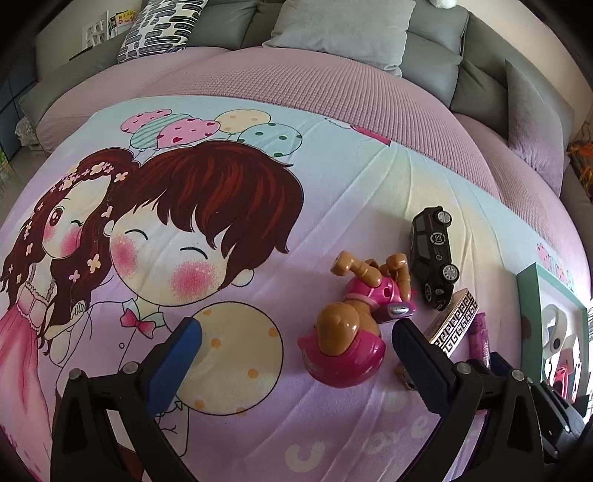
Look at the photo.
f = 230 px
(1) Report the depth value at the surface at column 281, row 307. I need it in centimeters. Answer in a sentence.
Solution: In camera coordinates, the surface at column 281, row 307 has a depth of 12.3 cm.
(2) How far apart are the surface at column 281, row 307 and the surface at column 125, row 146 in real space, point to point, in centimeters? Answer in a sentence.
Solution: The surface at column 281, row 307 and the surface at column 125, row 146 are 21.9 cm apart.
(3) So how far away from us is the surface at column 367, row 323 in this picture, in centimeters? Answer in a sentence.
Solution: From where the picture was taken, the surface at column 367, row 323 is about 9.6 cm away.
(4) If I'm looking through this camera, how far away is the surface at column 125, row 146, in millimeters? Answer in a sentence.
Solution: From the lens, the surface at column 125, row 146 is about 163 mm away.
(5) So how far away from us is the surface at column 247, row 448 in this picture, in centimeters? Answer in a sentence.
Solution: Along the camera's viewing axis, the surface at column 247, row 448 is 8.5 cm out.
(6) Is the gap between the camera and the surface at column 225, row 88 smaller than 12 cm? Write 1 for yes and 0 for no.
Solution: 0
